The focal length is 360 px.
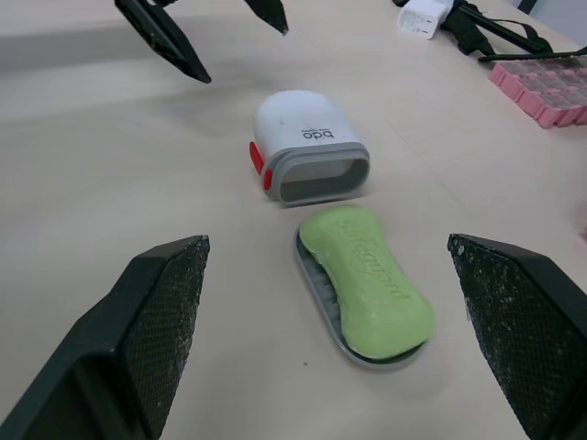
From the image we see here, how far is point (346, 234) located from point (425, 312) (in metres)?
0.058

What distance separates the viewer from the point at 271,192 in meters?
0.243

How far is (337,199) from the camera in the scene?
25.8cm

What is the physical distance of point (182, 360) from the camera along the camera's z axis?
80 mm

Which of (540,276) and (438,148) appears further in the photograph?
(438,148)

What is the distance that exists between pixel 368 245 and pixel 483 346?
115mm

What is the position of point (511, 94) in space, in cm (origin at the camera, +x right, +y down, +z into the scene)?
(24.4, -14.2, 40.2)

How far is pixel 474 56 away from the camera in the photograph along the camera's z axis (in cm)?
46.7

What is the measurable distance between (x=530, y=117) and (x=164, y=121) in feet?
1.202

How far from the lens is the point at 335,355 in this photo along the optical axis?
17.9 cm

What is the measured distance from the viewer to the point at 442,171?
0.291 m

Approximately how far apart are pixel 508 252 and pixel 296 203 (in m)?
0.176

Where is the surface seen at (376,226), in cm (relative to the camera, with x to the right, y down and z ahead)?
(4.8, 0.4, 21.2)

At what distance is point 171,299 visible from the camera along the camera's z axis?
0.244ft

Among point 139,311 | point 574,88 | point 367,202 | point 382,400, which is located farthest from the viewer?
point 574,88

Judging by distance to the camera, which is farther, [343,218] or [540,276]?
[343,218]

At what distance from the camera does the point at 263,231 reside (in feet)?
0.778

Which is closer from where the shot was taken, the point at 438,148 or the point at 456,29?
the point at 438,148

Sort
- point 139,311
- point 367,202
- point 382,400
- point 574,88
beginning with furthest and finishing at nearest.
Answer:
point 574,88, point 367,202, point 382,400, point 139,311

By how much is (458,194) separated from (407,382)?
0.515 feet

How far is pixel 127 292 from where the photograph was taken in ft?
0.214

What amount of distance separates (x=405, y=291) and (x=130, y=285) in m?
0.149

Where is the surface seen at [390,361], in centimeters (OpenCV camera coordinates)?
(4.7, 6.9, 17.6)
